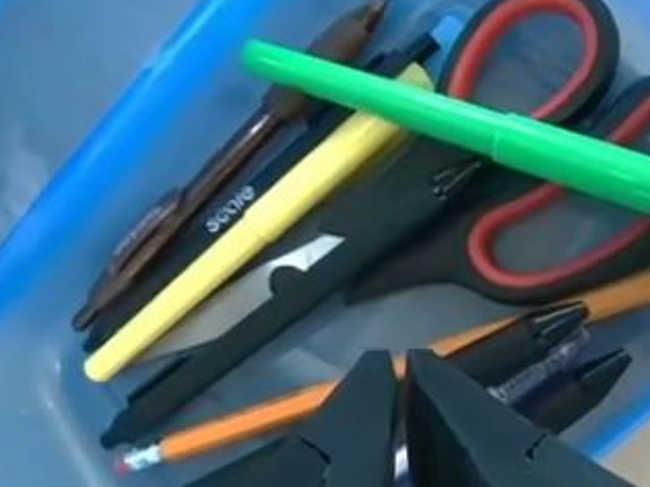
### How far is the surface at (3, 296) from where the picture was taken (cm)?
22.0 centimetres

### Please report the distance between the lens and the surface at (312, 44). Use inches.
7.0 inches

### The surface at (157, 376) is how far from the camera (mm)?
197 millimetres

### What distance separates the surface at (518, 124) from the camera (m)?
0.140 metres

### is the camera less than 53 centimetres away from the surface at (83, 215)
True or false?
True

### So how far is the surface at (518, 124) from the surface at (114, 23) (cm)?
15.3 centimetres

